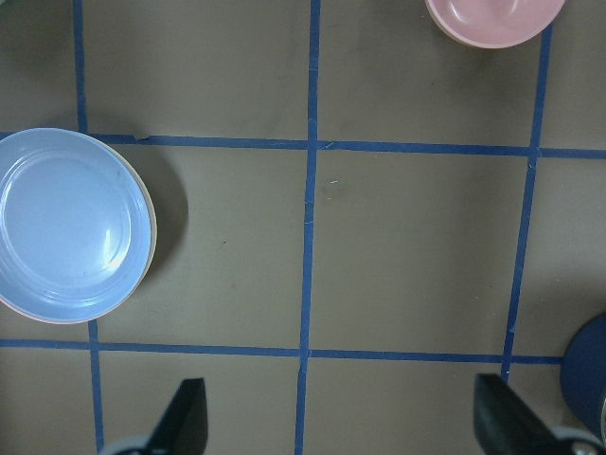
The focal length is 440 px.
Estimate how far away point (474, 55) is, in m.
0.454
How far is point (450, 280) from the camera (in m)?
0.497
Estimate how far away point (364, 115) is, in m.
0.466
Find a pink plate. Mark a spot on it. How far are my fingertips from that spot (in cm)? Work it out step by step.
Where the fingertips would meet: pixel (337, 386), depth: about 16.0 cm
Pink plate: pixel (493, 24), depth: about 43.7 cm
Forward = object depth - fingertip depth = 43.7 - 16.0 = 27.7 cm
Right of the fingertips: about 17.6 cm
Down from the fingertips: about -26.0 cm
Distance = sqrt(forward^2 + right^2 + down^2) = sqrt(27.7^2 + 17.6^2 + (-26.0)^2) = 41.9 cm
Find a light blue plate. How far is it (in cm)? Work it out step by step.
Location: (79, 220)
Opposite edges: (77, 133), (77, 321)
Size in pixels = 321 - 133 = 188 px
True size: about 19.7 cm
Distance = focal length * true size / size in pixels = 440 * 19.7 / 188 = 46.1 cm
